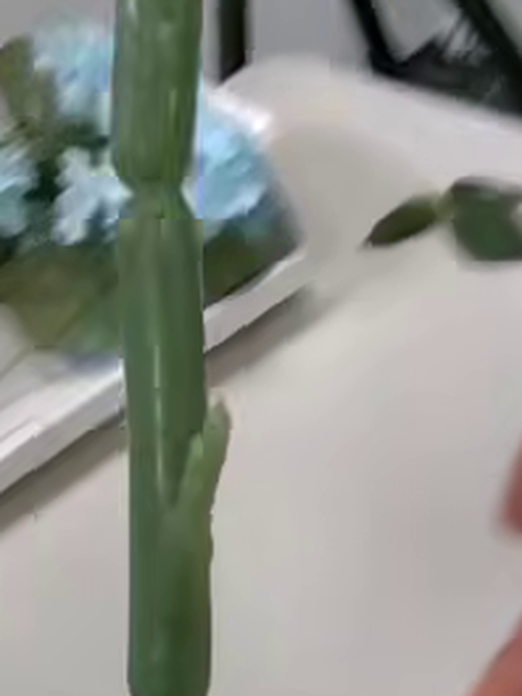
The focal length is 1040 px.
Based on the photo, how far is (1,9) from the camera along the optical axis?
6.915ft

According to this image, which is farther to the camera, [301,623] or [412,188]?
[412,188]

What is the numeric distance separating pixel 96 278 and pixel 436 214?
23.7cm

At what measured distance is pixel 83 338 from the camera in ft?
2.41

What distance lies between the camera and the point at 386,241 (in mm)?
722

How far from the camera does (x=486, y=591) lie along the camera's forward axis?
0.47 m

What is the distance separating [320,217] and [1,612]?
37.1 cm

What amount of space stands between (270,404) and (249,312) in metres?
0.07

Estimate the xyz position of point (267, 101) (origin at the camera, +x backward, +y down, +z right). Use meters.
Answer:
(-0.987, -0.227, 0.004)

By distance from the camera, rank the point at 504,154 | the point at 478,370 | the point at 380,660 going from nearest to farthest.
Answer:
the point at 380,660 → the point at 478,370 → the point at 504,154

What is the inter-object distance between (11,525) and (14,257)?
21.3 centimetres

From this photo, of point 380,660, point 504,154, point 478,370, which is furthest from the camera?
point 504,154

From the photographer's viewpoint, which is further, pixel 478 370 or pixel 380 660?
pixel 478 370

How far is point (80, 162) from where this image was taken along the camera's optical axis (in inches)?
26.89

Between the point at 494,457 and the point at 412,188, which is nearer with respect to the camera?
the point at 494,457

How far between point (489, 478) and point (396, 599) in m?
0.08

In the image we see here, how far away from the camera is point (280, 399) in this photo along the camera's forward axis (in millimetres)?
642

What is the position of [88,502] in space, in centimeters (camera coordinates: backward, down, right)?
(-64.3, 9.8, -10.9)

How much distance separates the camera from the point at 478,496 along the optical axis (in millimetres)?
517

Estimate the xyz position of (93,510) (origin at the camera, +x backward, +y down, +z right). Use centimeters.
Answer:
(-63.3, 10.1, -10.4)

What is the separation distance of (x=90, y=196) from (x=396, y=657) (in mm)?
359

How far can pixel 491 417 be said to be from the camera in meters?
0.56

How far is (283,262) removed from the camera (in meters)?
0.68
